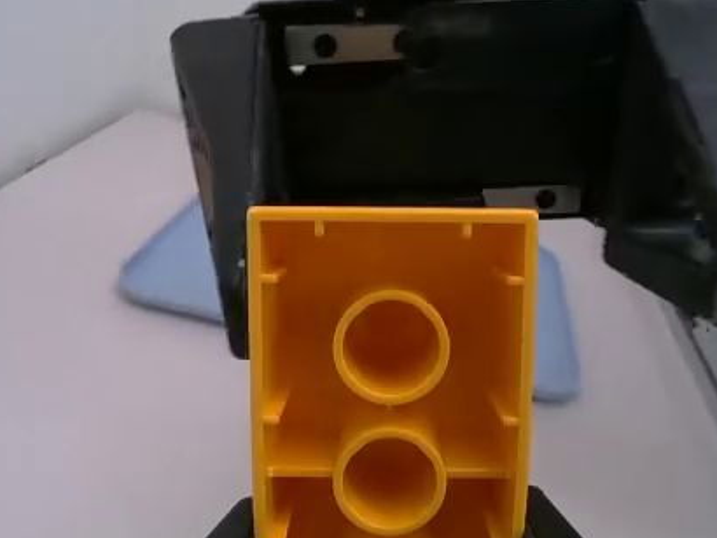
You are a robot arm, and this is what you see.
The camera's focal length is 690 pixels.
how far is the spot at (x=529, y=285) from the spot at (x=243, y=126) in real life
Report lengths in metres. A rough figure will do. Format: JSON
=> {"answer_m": 0.06}
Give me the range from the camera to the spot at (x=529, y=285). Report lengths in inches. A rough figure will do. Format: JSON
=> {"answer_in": 3}
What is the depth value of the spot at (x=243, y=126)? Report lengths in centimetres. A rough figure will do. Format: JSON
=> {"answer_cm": 12}
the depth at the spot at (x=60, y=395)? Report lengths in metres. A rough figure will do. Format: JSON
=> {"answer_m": 0.44}
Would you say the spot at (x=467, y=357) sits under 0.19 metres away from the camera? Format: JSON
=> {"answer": true}
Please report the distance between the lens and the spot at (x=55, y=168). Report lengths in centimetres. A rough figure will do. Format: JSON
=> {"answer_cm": 73}
